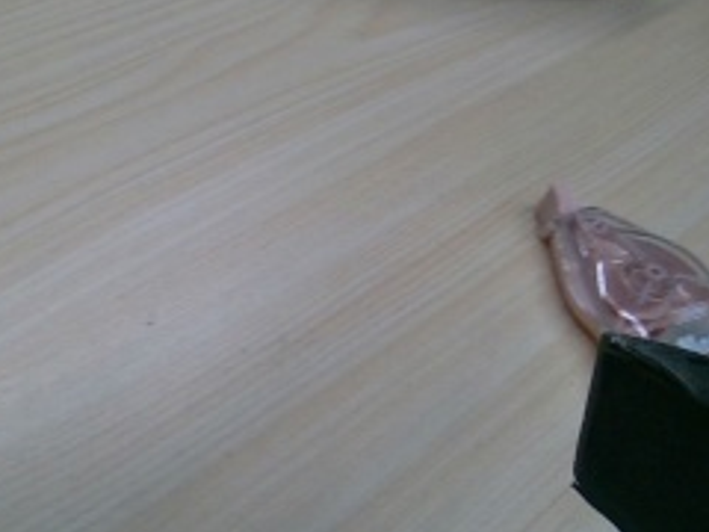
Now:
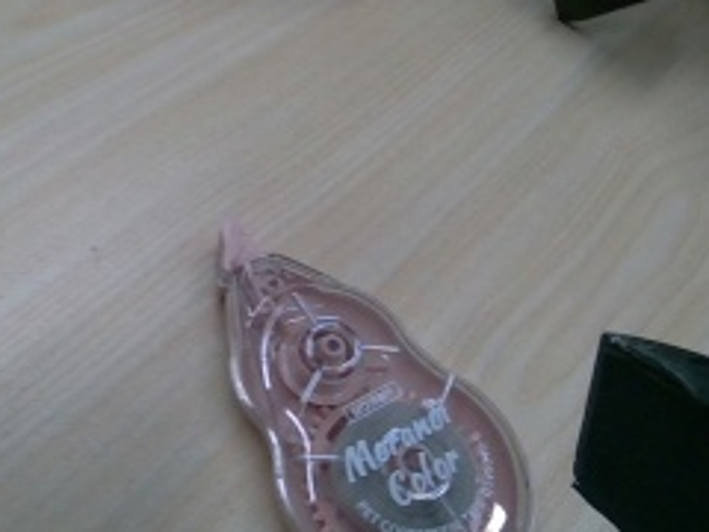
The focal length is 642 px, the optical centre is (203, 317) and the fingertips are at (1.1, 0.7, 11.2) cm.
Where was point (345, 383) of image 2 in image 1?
[661, 303]
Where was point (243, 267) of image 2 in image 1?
[574, 214]
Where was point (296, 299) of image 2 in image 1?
[618, 240]
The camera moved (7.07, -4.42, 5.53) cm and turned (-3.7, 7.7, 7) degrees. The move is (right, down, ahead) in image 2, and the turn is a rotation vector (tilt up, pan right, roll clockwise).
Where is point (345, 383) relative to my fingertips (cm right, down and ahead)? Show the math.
In image 1: (661, 303)
Lens distortion: small
Corrected for the turn = (661, 303) rotated by (3.7, -7.7, -7) degrees = (537, 218)
Shift in x = 537 − 345 = 192 px
Pixels from centre = 537 − 203 = 334 px
Depth = (focal length × move right − pixels from centre × move ahead) ÷ shift = (642 × 7.07 − 334 × 5.53) ÷ 192 = (4538.94 − 1847.02) ÷ 192 = 2691.92 ÷ 192 = 14.0 cm
Right of the camera = (x − centre x) × depth ÷ focal length = (345 − 203) × 14.0 ÷ 642 = 3.1 cm
Down from the camera = (y − centre y) × depth ÷ focal length = (383 − 317) × 14.0 ÷ 642 = 1.4 cm
Offset = (right, down, depth) − fingertips = (3.1, 1.4, 14.0) − (1.1, 0.7, 11.2) = (2.0, 0.7, 2.8) cm
If I closed now, would that point be between the fingertips? no
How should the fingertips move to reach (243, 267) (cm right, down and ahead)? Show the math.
In image 1: (574, 214)
Lens distortion: small
Corrected for the turn = (574, 214) rotated by (3.7, -7.7, -7) degrees = (454, 142)
Shift in x = 454 − 243 = 211 px
Pixels from centre = 454 − 203 = 251 px
Depth = (focal length × move right − pixels from centre × move ahead) ÷ shift = (642 × 7.07 − 251 × 5.53) ÷ 211 = (4538.94 − 1388.03) ÷ 211 = 3150.91 ÷ 211 = 14.9 cm
Right of the camera = (x − centre x) × depth ÷ focal length = (243 − 203) × 14.9 ÷ 642 = 0.9 cm
Down from the camera = (y − centre y) × depth ÷ focal length = (267 − 317) × 14.9 ÷ 642 = -1.2 cm
Offset = (right, down, depth) − fingertips = (0.9, -1.2, 14.9) − (1.1, 0.7, 11.2) = (-0.2, -1.9, 3.7) cm
If I closed now, would that point be between the fingertips? no
